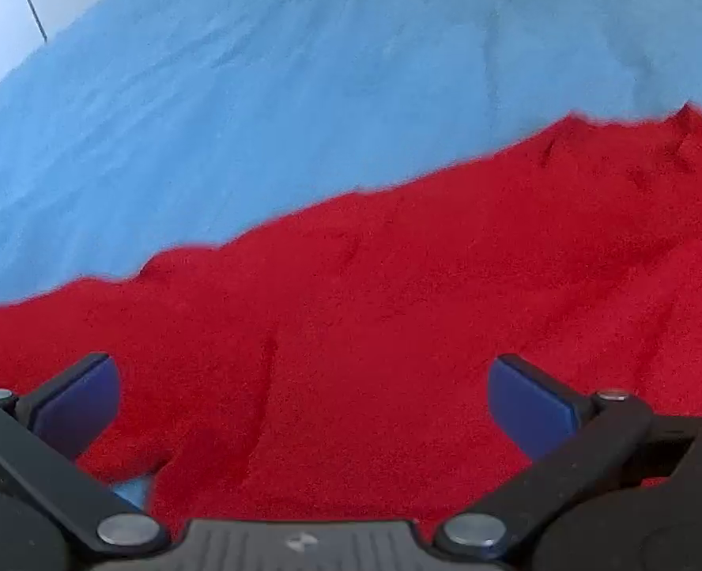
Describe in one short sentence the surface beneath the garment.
It is covered with a light blue fabric.

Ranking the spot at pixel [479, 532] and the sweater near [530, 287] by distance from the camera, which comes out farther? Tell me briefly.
The sweater near [530, 287].

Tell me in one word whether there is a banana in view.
No

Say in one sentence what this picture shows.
A red garment lies spread out on a light blue cloth, with the two open fingers of a black gripper with blue pads in front of it.

